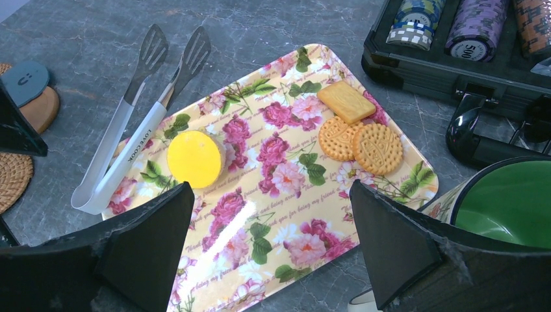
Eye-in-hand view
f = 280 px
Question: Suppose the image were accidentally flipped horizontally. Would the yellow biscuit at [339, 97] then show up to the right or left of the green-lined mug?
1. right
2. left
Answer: 1

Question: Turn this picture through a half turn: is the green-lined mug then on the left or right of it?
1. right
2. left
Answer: 2

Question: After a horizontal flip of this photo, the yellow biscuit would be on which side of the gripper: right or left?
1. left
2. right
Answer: 1

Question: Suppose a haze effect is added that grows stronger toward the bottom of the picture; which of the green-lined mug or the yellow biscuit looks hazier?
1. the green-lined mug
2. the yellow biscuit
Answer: 1

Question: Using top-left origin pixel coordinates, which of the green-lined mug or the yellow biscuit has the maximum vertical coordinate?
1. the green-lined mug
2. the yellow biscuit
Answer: 1

